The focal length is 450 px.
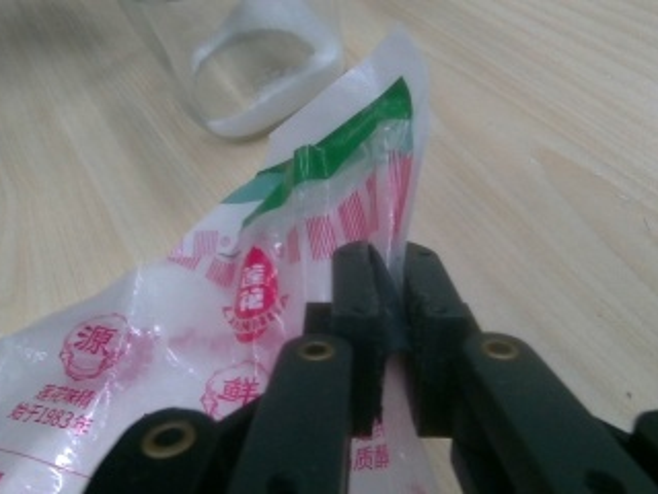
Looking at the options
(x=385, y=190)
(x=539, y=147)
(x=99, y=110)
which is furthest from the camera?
(x=99, y=110)

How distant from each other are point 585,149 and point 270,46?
153mm

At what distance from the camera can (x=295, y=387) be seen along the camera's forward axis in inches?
2.44

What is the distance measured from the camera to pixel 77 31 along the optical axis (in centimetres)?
26.3

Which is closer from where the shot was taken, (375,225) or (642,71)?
(375,225)

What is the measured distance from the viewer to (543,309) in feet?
0.45

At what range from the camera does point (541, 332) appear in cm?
13.4

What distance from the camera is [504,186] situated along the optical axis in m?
0.16

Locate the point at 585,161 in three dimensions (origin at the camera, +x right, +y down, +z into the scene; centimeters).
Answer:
(9.4, -3.1, 16.1)

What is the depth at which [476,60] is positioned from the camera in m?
0.20

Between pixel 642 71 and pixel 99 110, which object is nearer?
pixel 642 71

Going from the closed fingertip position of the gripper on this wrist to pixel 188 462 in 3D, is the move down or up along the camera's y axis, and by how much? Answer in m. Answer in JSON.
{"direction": "down", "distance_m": 0.019}

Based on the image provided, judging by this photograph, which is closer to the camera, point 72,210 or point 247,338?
point 247,338

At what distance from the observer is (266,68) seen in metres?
0.22

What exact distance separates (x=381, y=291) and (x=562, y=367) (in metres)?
0.07

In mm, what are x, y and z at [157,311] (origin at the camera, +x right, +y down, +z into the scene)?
(-58, 22, 153)

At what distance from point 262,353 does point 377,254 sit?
0.05 metres

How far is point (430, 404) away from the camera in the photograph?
2.94 inches

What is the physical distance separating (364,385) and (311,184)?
6.0cm

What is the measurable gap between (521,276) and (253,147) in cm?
11.8

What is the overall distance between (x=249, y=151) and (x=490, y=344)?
145mm

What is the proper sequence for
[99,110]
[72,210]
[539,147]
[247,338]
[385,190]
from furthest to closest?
1. [99,110]
2. [72,210]
3. [539,147]
4. [247,338]
5. [385,190]

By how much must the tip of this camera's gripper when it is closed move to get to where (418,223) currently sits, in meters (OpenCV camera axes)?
(0.021, -0.015, 0.047)

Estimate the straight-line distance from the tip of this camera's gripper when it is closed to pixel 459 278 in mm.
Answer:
47

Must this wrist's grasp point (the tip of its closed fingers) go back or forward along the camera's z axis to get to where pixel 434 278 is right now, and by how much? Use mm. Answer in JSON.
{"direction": "back", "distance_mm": 26}

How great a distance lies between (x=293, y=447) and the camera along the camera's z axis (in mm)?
51

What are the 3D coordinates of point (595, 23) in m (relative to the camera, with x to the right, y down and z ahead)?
(0.119, -0.100, 0.195)
